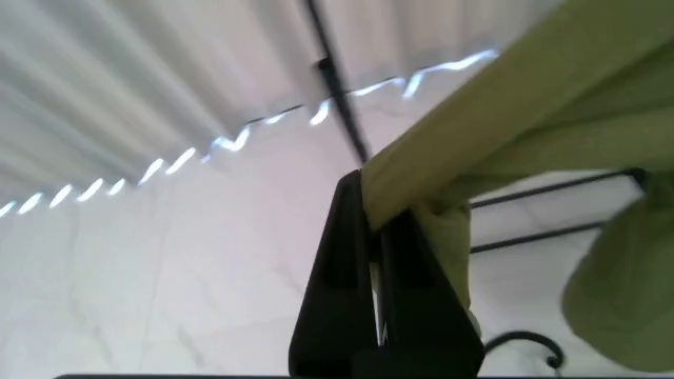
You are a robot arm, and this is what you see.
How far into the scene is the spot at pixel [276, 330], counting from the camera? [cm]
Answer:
Roughly 108.3 cm.
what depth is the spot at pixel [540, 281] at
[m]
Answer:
That's 0.937 m.
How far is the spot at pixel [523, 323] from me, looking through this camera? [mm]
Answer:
Roughly 903 mm.
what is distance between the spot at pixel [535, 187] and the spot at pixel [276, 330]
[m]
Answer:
About 0.927 m, straight-line.
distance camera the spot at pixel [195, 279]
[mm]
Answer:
That's 1258 mm.
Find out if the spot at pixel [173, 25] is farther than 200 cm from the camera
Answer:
no
